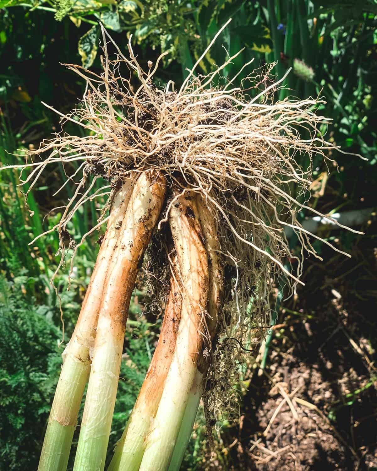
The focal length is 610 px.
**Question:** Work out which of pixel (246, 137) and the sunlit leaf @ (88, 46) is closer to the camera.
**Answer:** Pixel (246, 137).

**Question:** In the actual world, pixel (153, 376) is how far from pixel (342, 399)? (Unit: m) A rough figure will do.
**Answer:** 0.44 m.

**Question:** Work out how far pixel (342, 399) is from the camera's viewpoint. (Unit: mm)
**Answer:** 914 mm.

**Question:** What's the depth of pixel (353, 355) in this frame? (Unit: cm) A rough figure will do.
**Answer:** 95 cm.

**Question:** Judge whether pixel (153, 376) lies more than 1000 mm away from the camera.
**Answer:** No.

